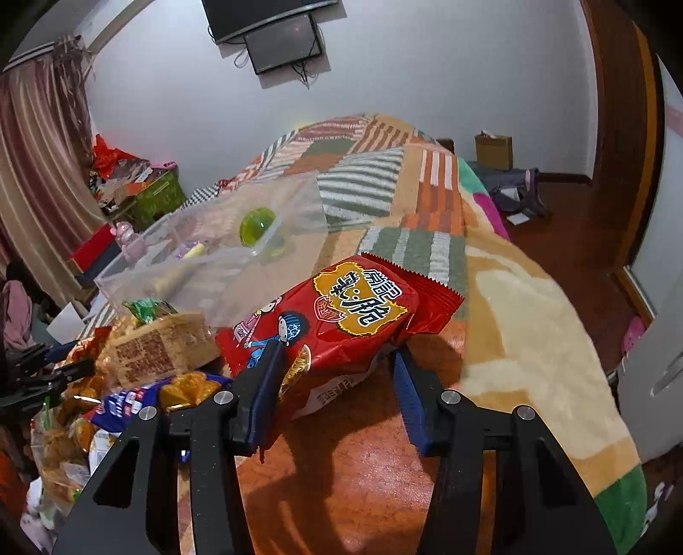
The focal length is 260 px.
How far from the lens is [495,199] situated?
1182 millimetres

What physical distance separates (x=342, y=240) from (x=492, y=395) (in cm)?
20.8

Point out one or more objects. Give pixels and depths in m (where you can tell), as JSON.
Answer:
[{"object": "wooden floor", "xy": [568, 213]}, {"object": "red cartoon snack bag", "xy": [342, 316], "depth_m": 0.110}]

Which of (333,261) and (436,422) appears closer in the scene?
(436,422)

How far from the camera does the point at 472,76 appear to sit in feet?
3.33

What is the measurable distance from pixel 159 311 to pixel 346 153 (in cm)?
46.8

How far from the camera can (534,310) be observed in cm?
15.5

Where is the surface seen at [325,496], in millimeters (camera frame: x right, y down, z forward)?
(-4, 100, 95)

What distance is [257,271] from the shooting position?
0.16 m

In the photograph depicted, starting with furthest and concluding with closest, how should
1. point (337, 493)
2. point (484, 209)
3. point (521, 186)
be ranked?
point (521, 186) → point (484, 209) → point (337, 493)

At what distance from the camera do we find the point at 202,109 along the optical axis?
4.213 ft

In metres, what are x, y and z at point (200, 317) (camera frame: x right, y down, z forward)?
(-0.095, 0.024, 0.171)

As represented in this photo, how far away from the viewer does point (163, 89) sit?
1141 millimetres

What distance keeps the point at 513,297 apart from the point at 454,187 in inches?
10.97

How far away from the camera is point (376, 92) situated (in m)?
1.20

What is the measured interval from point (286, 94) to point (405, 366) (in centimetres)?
164.9

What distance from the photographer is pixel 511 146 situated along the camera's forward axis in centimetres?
102.7

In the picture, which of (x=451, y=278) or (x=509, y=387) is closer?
(x=509, y=387)
